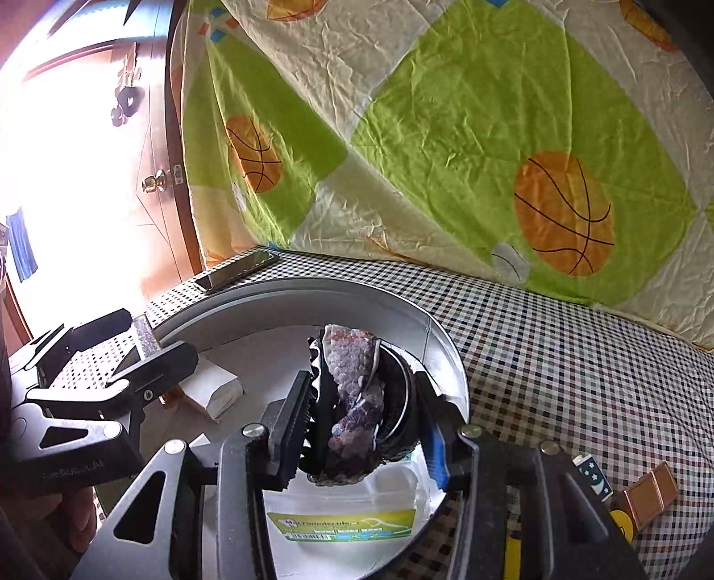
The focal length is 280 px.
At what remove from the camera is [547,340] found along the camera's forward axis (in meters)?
0.265

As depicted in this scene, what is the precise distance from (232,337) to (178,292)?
0.239 metres

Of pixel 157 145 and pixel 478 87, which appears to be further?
pixel 157 145

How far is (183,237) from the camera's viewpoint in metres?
0.609

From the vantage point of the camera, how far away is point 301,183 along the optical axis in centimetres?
42.6

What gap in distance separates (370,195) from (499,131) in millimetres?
216

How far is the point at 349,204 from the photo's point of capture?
417 mm

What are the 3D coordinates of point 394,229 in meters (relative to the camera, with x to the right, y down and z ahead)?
(0.053, -0.119, 0.410)

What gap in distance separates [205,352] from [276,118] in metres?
0.390

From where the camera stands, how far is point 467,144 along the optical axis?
10.82 inches

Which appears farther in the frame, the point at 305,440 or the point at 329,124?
the point at 329,124

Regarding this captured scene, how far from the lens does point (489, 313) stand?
31.7cm

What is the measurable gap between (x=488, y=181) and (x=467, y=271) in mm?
147

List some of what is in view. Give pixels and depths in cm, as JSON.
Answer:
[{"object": "tray", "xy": [313, 290], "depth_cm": 27.0}, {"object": "green label", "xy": [344, 518], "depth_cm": 9.6}]

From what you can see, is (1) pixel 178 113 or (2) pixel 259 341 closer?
(2) pixel 259 341

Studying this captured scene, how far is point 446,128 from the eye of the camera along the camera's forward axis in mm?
275

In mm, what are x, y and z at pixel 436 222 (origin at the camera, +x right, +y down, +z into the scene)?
(110, -121, 371)

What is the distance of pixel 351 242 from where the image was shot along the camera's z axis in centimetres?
45.2
